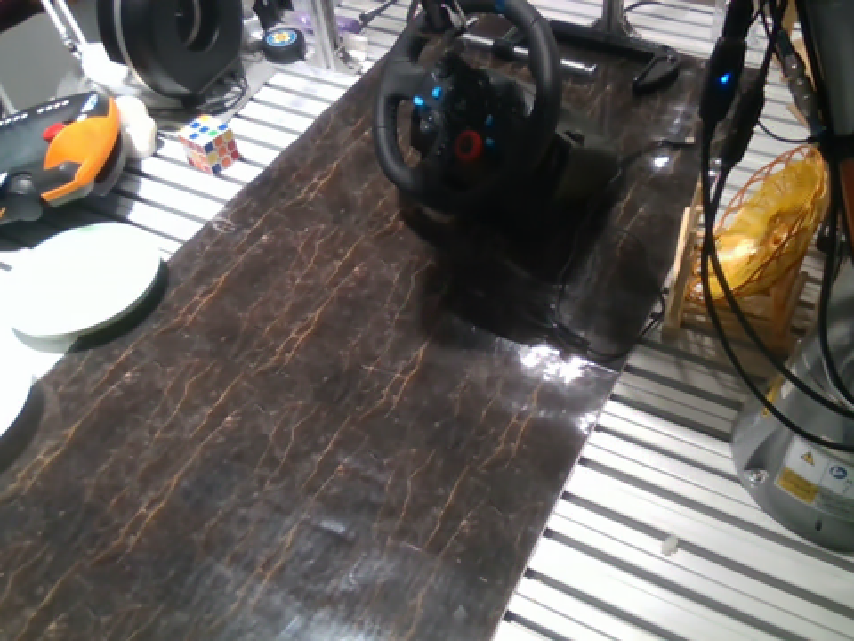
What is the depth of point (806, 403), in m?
0.694
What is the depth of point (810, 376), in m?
0.688
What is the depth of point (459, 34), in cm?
94.5
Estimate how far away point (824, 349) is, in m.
0.681
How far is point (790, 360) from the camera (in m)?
0.716
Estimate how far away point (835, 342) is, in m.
0.675
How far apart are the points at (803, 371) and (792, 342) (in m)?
0.035
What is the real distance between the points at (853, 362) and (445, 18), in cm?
52.5
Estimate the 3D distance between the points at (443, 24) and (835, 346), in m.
0.503
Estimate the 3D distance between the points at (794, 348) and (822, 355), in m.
0.036
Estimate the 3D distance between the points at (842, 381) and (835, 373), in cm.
0.9
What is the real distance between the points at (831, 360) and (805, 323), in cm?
5.0
